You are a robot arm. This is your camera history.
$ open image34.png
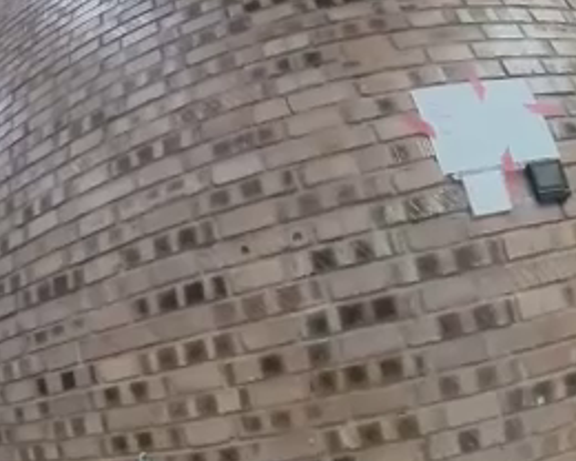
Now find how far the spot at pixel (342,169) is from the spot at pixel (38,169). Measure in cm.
Approx. 83.8 cm.
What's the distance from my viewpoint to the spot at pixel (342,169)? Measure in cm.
Approx. 72.2 cm.
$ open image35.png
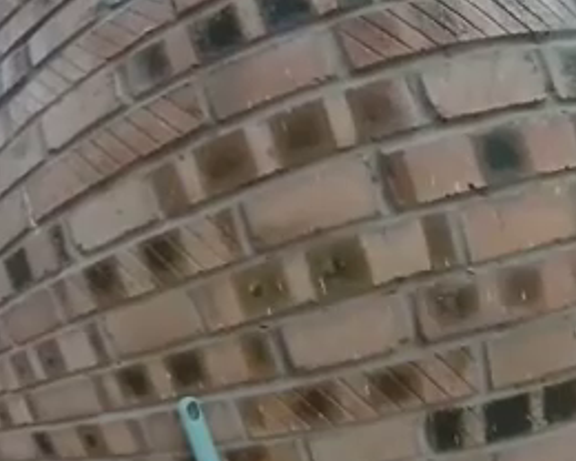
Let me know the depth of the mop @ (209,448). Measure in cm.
Approx. 30.6 cm.
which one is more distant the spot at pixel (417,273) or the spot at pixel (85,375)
The spot at pixel (85,375).
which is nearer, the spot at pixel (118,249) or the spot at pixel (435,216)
The spot at pixel (435,216).
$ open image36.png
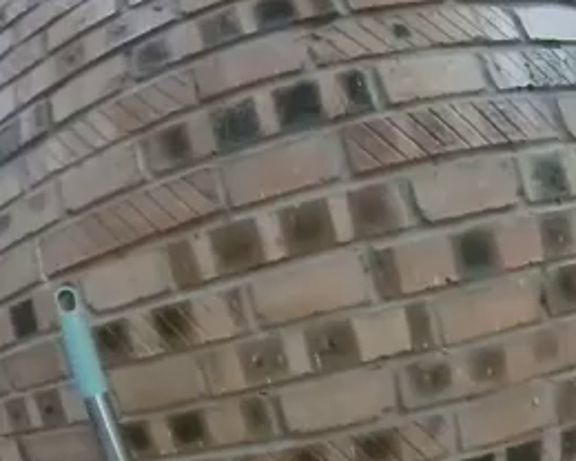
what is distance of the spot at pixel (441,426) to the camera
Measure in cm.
Approx. 28.5 cm.
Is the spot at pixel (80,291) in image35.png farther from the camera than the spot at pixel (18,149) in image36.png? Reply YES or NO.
NO.
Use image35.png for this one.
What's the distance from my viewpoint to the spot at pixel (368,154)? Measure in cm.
Approx. 28.6 cm.
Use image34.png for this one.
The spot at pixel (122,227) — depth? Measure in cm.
Approx. 76.4 cm.
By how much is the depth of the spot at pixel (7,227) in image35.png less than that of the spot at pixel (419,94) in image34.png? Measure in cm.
39.3 cm.
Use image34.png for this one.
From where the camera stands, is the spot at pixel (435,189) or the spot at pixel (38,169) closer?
The spot at pixel (435,189).
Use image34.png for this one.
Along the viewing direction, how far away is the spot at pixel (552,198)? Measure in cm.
Approx. 64.2 cm.
